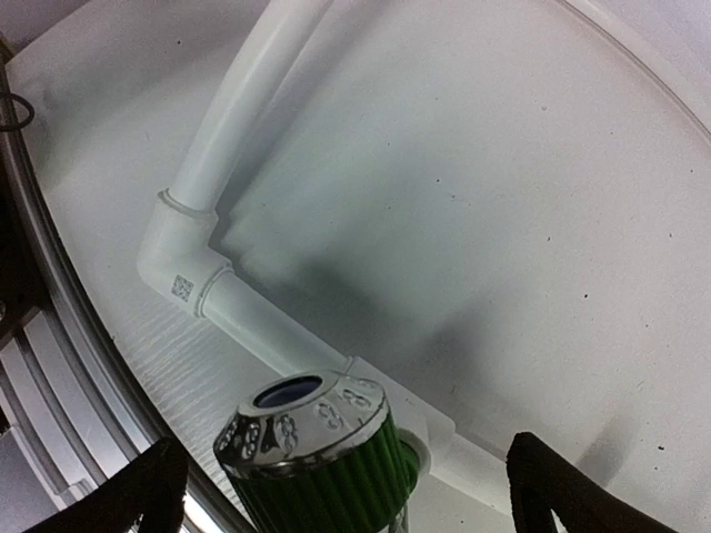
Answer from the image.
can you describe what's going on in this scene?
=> a gripper with two dark fingers is facing a green and silver knob on a run of white pipe. the pipe bends at a corner fitting and sits in front of a pale, speckled surface. there are some metal rails or bars along the left side.
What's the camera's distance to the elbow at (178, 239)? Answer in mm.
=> 164
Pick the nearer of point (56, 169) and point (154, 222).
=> point (154, 222)
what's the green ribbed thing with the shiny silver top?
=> it looks like a valve handle or knob mounted on the white pipe.
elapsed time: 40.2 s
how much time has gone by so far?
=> 40.2 seconds have gone by.
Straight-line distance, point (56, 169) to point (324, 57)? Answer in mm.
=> 204
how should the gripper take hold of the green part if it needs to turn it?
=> close the fingers around its ribbed sides and twist gently, so the pipe it's attached to isn't strained.
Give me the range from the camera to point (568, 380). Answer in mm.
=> 207
